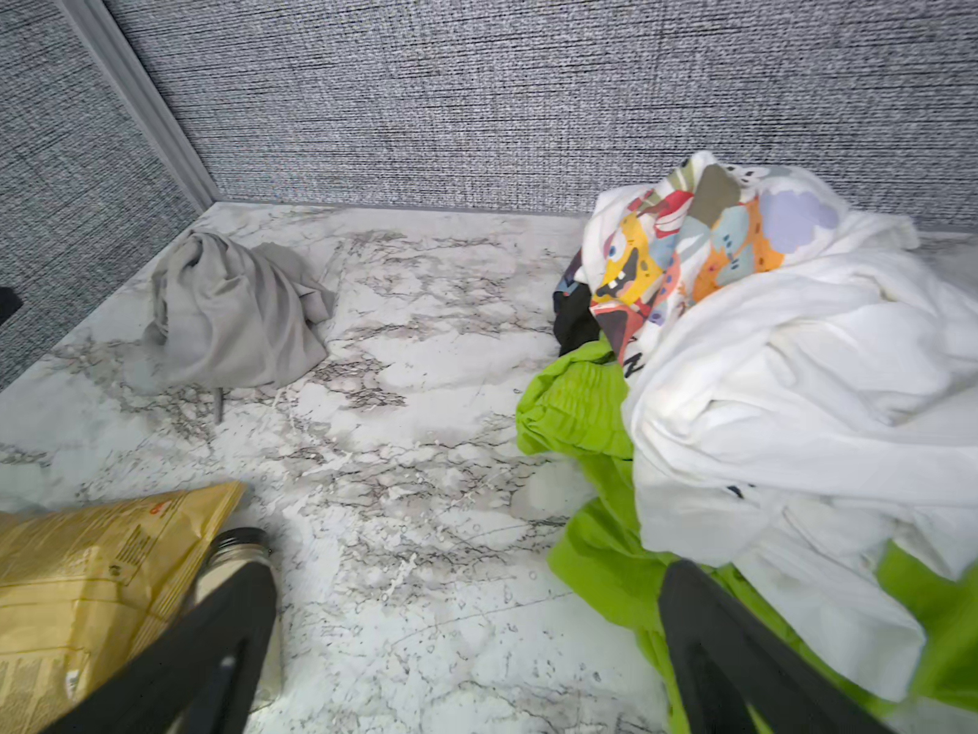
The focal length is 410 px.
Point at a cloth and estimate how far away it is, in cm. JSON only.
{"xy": [236, 299], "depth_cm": 42.1}
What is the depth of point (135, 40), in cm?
65.0
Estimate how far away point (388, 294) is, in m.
0.523
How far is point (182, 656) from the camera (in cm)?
6.7
